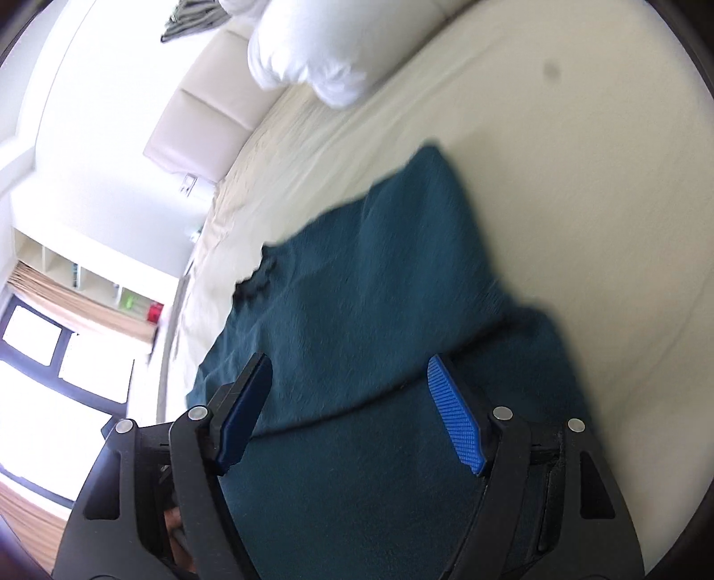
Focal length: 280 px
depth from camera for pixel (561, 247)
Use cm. 10.5
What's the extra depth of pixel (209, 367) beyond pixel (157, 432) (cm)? 31.6
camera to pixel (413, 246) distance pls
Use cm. 17.2
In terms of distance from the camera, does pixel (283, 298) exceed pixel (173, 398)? no
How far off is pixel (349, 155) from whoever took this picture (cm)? 30.3
